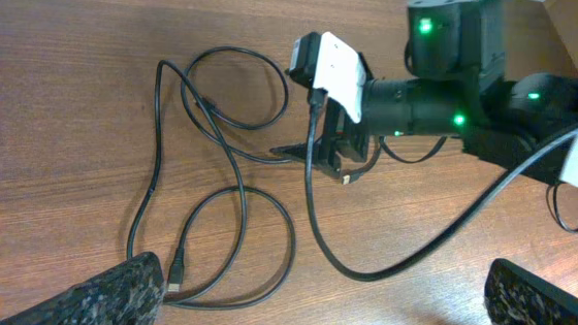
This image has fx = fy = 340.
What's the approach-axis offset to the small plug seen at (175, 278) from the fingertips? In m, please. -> About 0.197 m.
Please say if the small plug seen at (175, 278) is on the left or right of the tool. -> My answer: left.
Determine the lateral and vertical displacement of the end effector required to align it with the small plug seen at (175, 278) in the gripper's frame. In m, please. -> Go 0.169 m left and 0.209 m down.
